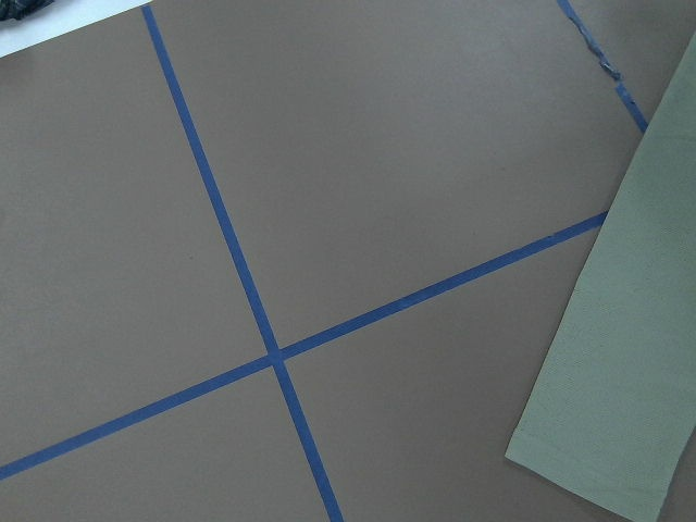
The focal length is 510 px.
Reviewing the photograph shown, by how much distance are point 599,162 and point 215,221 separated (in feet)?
1.19

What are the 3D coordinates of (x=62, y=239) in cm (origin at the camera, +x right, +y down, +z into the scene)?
(-26.7, -2.3, 47.1)

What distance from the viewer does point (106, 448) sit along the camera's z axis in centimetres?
42.0

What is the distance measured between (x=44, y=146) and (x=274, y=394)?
0.34 metres

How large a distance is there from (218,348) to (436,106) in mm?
308

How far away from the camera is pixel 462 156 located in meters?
0.48

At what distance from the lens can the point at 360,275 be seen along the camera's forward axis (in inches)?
17.83

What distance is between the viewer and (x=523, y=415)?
41.7 centimetres

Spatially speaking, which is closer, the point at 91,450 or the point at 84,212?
the point at 91,450

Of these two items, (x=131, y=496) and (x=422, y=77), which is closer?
(x=131, y=496)

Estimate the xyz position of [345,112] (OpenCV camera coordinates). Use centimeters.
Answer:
(-0.3, -14.9, 49.7)

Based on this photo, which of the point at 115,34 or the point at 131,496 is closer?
the point at 131,496

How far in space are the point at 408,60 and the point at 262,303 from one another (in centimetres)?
28.4

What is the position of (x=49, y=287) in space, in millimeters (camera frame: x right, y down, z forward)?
(-272, 22, 459)

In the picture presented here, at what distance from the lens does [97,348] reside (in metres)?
0.44

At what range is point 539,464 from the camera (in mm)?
406

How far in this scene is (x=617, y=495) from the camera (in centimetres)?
39.8

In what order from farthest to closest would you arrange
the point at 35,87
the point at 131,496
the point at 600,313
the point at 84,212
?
the point at 35,87 → the point at 84,212 → the point at 600,313 → the point at 131,496

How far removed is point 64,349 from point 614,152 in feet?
1.75

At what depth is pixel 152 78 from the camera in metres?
0.51

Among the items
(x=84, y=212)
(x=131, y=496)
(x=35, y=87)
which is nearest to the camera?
(x=131, y=496)

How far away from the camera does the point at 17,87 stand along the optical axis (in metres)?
0.52

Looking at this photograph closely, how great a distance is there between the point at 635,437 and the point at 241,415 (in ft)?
1.06
